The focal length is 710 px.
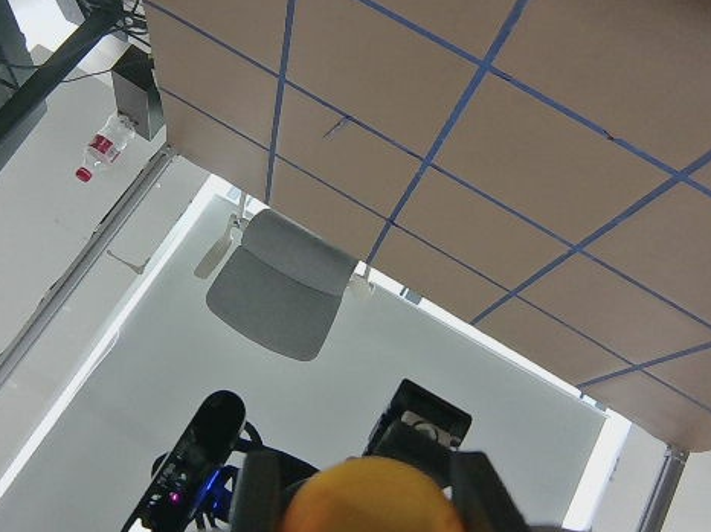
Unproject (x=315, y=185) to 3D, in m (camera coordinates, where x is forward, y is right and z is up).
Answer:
(1.255, -0.072, 0.144)

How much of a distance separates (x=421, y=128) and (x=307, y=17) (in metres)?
0.209

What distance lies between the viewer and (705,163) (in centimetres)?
74.2

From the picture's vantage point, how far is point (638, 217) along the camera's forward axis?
0.877 m

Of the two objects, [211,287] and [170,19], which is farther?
[211,287]

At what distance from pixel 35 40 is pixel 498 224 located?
1071 mm

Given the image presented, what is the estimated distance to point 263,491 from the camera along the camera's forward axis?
139mm

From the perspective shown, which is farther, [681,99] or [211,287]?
[211,287]

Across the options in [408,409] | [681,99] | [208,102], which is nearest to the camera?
[408,409]

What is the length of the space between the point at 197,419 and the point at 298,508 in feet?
0.903

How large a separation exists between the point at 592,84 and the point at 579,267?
0.380 metres

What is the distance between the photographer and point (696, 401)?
1.233 meters

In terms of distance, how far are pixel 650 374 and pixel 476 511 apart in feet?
3.965

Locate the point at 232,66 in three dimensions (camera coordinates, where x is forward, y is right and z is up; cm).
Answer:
(104.0, -18.3, 29.8)

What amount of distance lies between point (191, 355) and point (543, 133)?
1.845 meters

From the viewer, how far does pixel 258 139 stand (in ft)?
3.974

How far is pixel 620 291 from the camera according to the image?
1.048 m

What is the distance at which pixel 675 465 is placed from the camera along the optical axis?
1.487 m

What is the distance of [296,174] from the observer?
4.128 feet

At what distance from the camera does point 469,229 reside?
3.658ft

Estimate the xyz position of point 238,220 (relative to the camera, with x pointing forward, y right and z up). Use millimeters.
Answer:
(2443, -406, 159)

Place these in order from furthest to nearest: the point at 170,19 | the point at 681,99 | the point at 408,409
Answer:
the point at 170,19
the point at 681,99
the point at 408,409

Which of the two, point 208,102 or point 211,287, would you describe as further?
point 211,287
